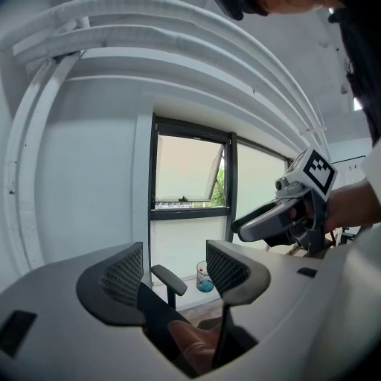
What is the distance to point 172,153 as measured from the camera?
3.730 feet

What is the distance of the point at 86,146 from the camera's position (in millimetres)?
471

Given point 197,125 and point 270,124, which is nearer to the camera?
point 197,125

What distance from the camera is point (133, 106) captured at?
569 millimetres

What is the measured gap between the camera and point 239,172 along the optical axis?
138.4cm

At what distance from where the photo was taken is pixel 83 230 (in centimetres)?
48.0

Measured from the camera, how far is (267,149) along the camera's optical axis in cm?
157.5

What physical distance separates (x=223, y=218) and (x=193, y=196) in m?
0.452

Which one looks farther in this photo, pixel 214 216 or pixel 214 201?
pixel 214 201

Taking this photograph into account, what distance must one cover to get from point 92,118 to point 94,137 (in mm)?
137

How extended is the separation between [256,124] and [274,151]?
976 millimetres

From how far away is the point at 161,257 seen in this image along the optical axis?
1.022 metres

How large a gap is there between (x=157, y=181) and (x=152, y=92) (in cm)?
82.5

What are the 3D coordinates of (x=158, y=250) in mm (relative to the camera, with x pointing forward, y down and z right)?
(1005, 598, -309)

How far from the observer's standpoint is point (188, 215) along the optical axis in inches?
42.10

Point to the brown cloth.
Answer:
[195,346]

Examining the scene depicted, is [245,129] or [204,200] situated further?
[204,200]

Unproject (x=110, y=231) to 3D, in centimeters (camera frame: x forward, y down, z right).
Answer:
(55.2, 25.4, -47.4)
